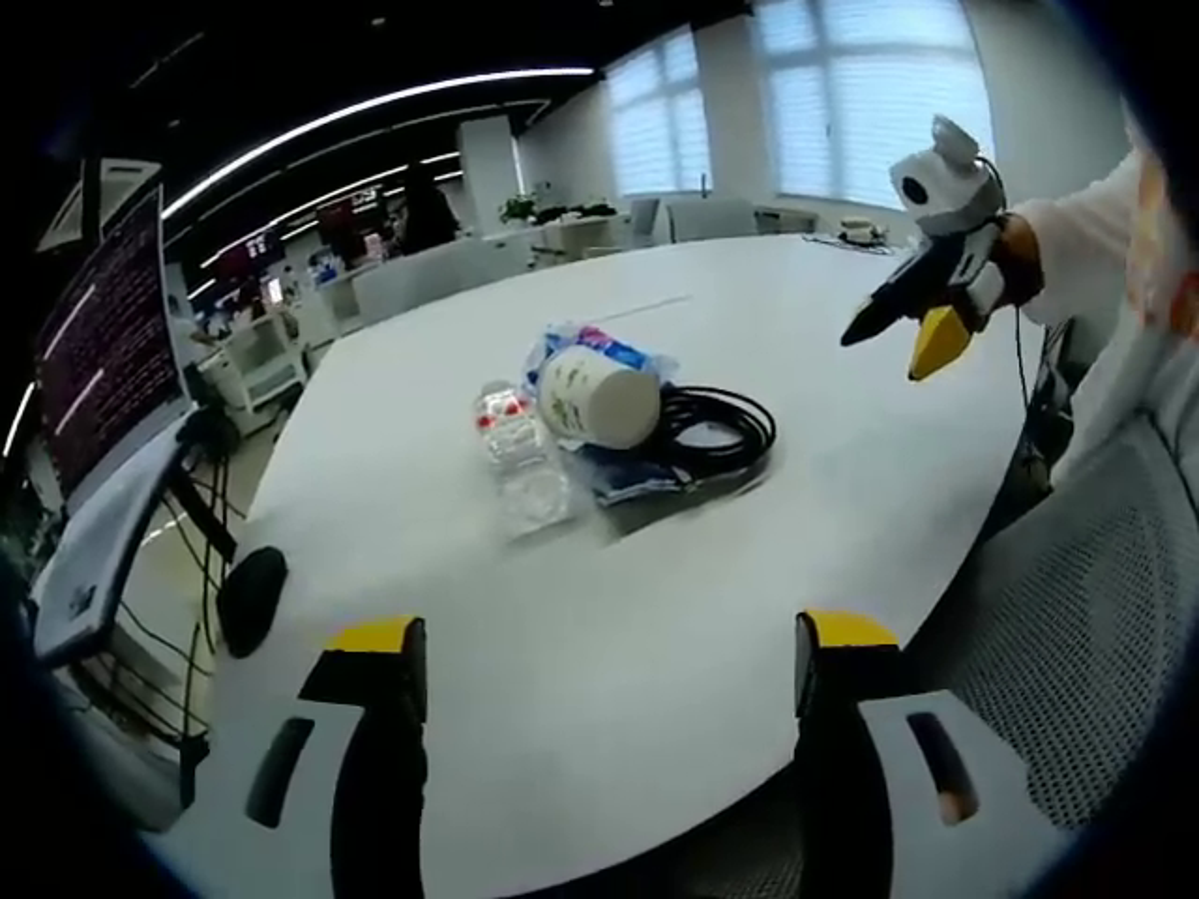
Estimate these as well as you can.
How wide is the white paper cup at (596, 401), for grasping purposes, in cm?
The white paper cup at (596, 401): about 5.6 centimeters.
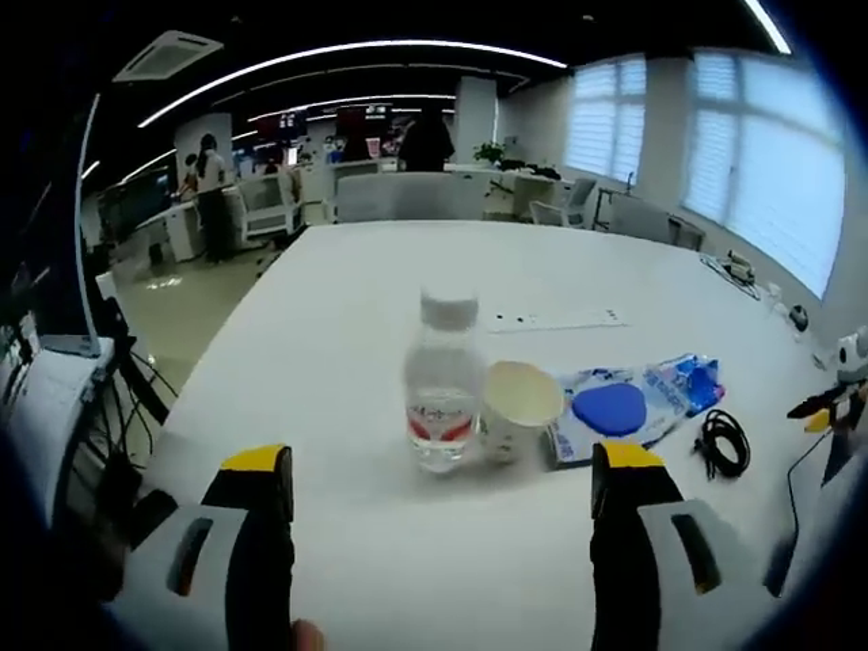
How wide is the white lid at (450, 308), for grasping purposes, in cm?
The white lid at (450, 308): about 3.0 centimeters.
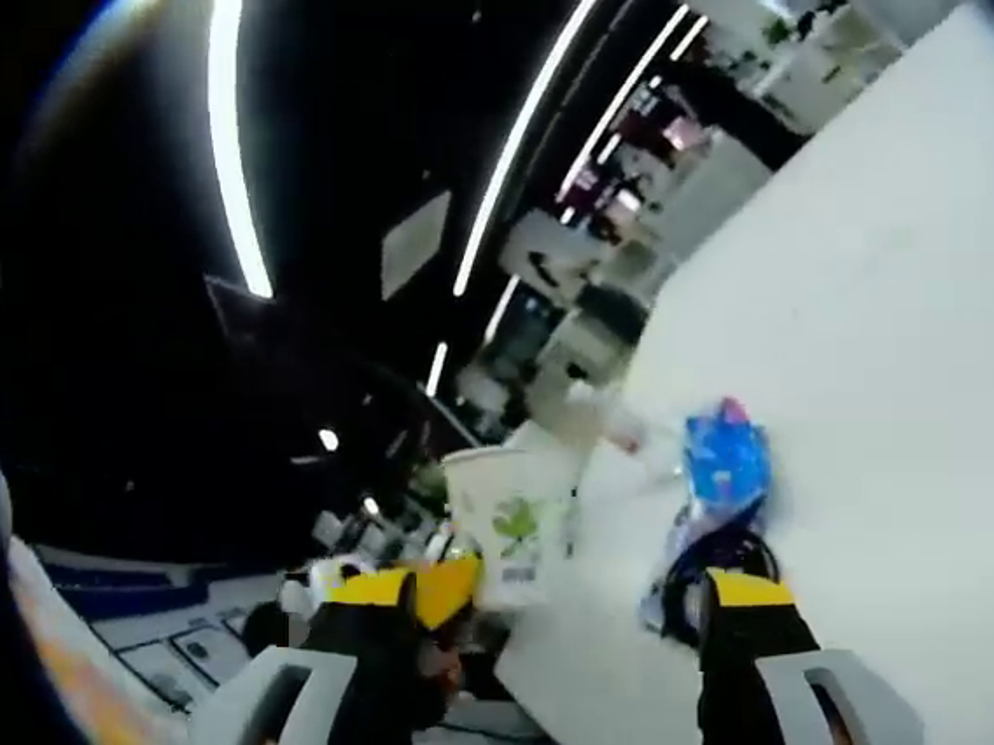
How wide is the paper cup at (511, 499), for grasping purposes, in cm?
The paper cup at (511, 499): about 5.3 centimeters.
